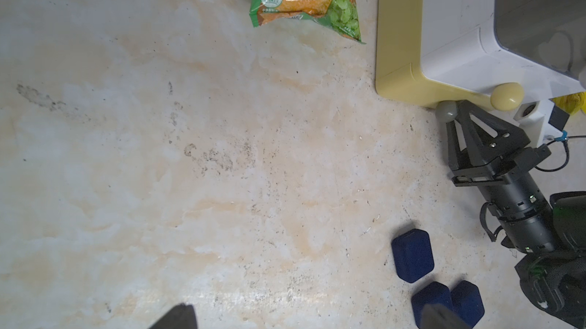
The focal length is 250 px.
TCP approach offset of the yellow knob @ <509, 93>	0.21 meters
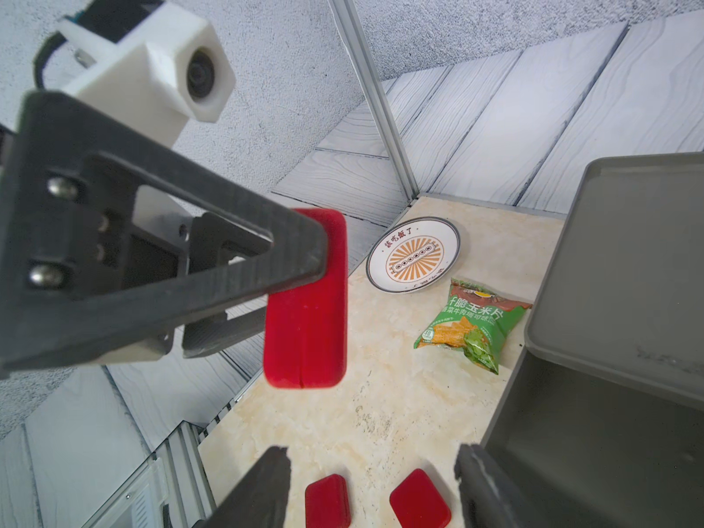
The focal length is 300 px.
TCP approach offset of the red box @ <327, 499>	0.16 meters
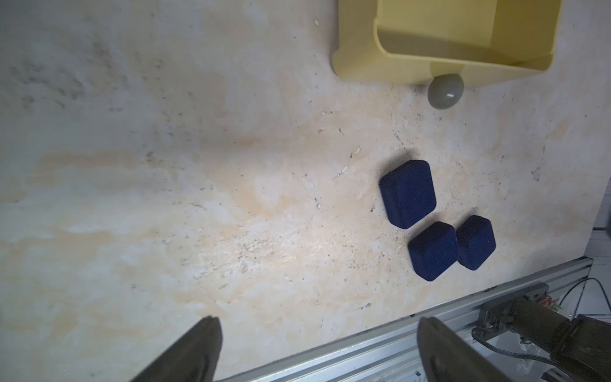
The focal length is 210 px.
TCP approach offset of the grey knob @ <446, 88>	0.14 meters
